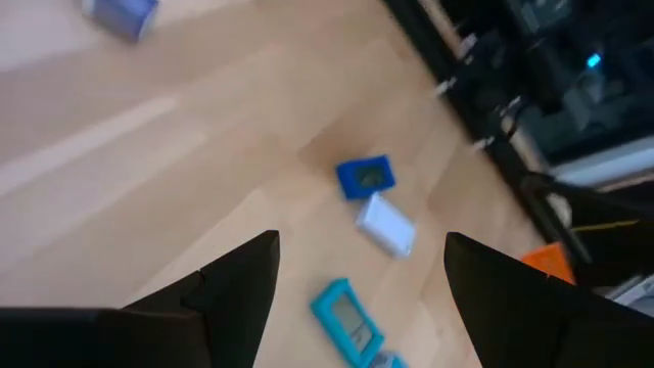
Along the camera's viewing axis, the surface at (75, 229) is 18.2 cm out.
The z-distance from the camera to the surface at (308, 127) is 31.4 cm.
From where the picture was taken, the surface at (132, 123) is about 21.8 cm away.
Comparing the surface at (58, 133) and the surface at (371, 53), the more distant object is the surface at (371, 53).
